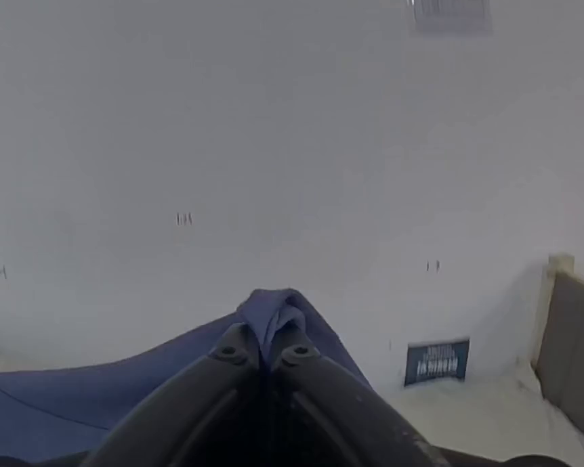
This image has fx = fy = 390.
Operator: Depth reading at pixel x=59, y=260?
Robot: That's 976 millimetres.
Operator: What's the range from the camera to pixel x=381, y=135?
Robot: The camera is 874 millimetres from pixel x=381, y=135.
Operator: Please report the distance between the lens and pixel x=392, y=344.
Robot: 1001 millimetres from the camera.
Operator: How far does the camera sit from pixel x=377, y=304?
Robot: It's roughly 974 millimetres from the lens.
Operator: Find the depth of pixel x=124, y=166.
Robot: Depth: 905 millimetres.
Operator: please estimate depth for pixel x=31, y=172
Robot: About 917 millimetres.
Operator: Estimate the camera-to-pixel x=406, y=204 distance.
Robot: Its depth is about 912 millimetres.
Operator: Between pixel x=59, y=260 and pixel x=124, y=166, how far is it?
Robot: Just about 359 millimetres.
